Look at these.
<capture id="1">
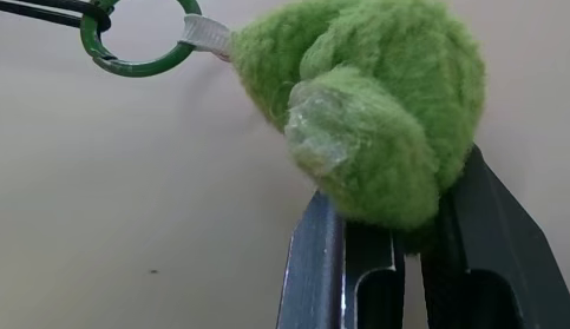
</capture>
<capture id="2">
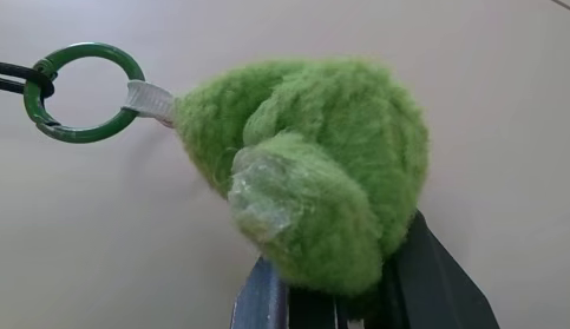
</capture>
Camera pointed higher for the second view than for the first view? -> Yes.
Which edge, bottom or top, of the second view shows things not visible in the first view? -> Top.
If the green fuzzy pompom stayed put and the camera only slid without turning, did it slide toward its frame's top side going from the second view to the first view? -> No.
